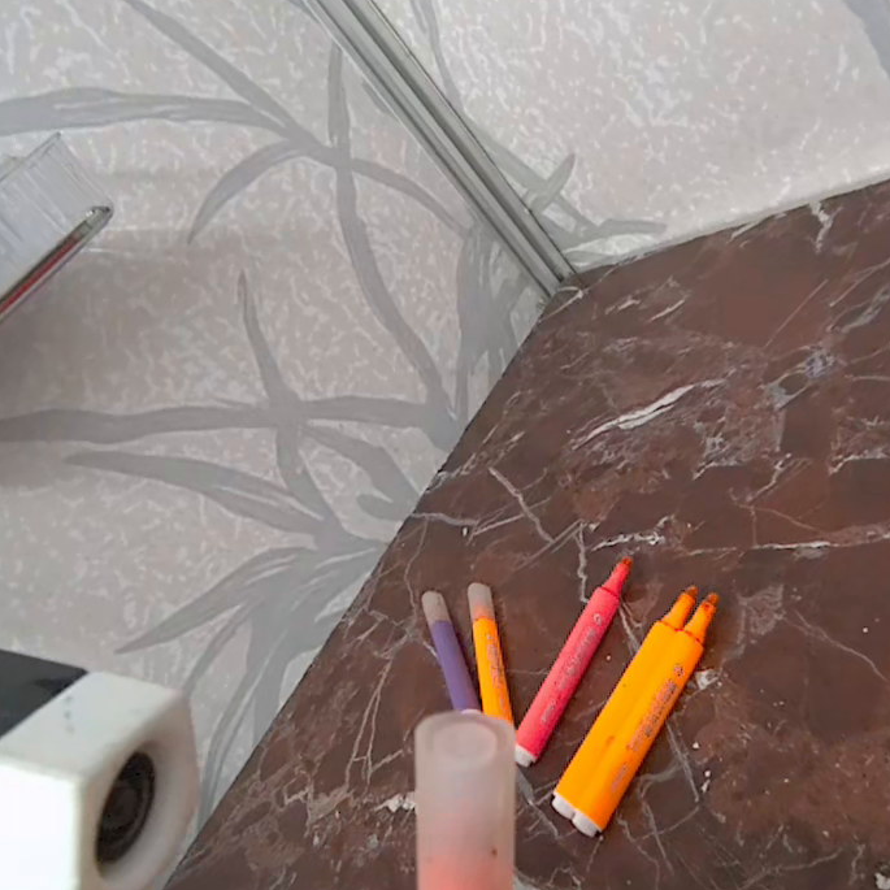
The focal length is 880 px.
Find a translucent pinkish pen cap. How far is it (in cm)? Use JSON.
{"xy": [461, 745], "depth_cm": 13.1}
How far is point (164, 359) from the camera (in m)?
0.70
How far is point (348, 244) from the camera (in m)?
0.80
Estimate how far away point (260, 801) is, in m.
0.62
